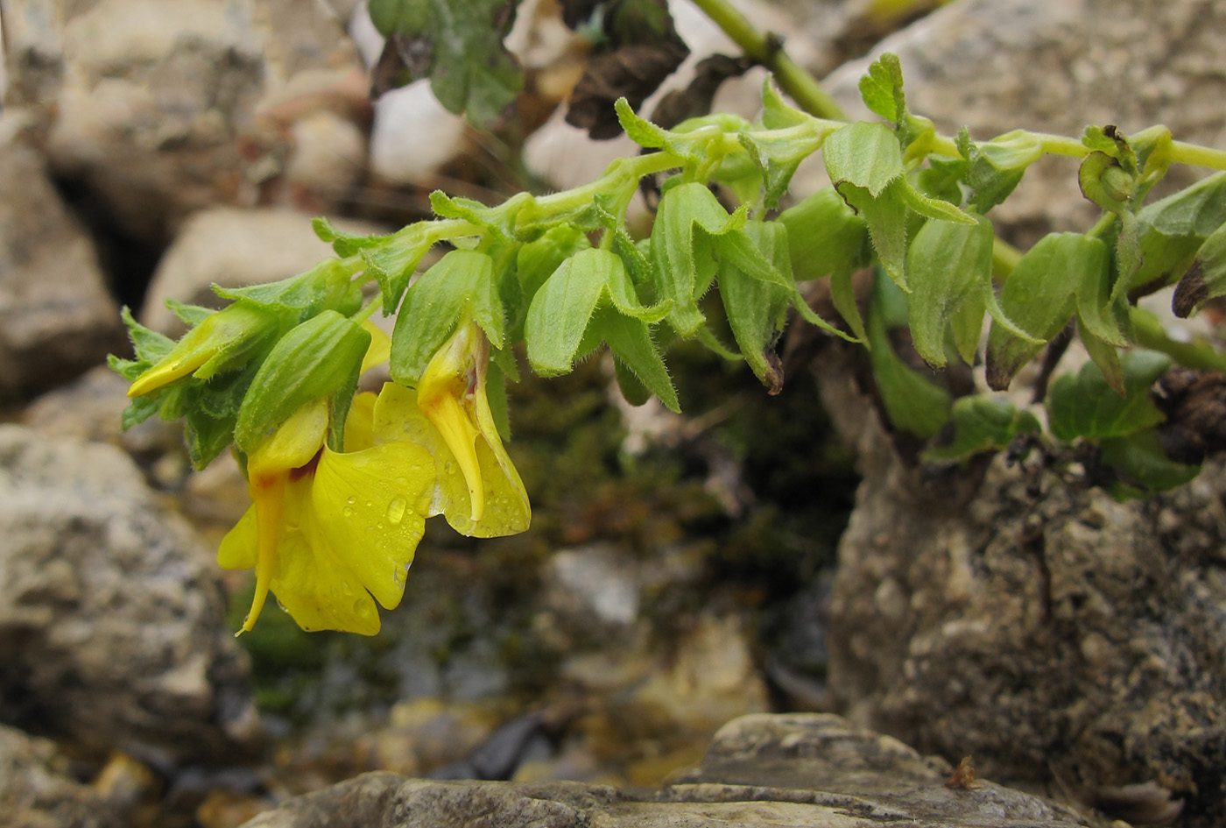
From where the picture was taken, the yellow flower seen at x=330, y=523 is about 118 mm away.
The depth of the spot at x=1076, y=309 is 141 mm.
The camera is separated from the flower petal seen at x=373, y=512 by 117 mm.
The camera is separated from the spot at x=547, y=217 by 130 mm.
The spot at x=1102, y=258 lies at roughly 138 mm from the camera.
The camera sees the spot at x=622, y=316 at a depth of 122 mm.
distance from the yellow flower seen at x=330, y=523 to the flower petal seen at x=373, y=512 is roughly 5 mm
